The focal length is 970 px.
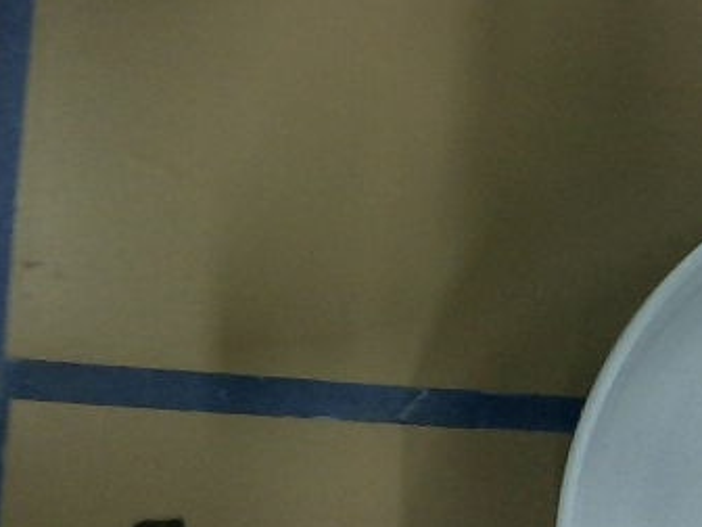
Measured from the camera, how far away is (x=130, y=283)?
0.237 meters

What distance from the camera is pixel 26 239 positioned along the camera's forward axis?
0.762ft

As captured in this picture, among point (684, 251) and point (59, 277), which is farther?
point (684, 251)

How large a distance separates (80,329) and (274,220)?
0.053 meters

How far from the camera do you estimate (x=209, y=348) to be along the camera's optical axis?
0.796ft

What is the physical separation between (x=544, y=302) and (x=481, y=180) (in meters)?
0.037

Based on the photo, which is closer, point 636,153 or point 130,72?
point 130,72

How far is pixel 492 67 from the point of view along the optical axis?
0.243 metres

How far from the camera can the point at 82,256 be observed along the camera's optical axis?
0.235m

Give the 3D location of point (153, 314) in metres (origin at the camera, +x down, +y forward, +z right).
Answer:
(0.012, 0.239, -0.048)

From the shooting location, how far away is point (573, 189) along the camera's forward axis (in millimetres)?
251

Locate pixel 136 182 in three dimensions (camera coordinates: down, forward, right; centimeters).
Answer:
(-1.9, 23.4, -5.1)

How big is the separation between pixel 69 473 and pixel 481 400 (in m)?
0.103

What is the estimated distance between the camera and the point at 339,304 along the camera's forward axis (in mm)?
246

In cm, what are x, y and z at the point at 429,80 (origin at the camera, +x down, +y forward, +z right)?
(-4.6, 24.1, 2.0)

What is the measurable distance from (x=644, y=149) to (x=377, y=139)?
0.238 ft

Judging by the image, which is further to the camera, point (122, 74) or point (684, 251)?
point (684, 251)

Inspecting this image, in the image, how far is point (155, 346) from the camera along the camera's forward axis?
24.1 centimetres

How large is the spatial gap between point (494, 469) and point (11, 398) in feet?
0.400

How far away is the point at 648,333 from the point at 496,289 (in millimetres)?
40

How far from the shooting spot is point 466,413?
0.834ft
